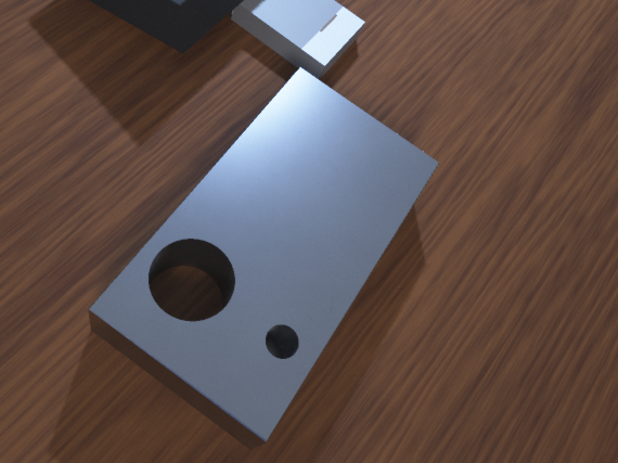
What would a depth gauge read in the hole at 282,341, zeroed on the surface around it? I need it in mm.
25
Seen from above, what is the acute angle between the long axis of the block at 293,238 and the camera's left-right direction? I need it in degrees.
58
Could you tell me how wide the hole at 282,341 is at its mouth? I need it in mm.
13
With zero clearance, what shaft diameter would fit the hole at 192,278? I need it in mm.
34
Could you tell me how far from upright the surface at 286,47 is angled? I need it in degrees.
1
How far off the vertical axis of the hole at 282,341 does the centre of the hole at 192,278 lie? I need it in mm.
42
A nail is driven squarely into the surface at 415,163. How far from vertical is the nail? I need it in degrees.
0
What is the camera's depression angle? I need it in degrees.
62
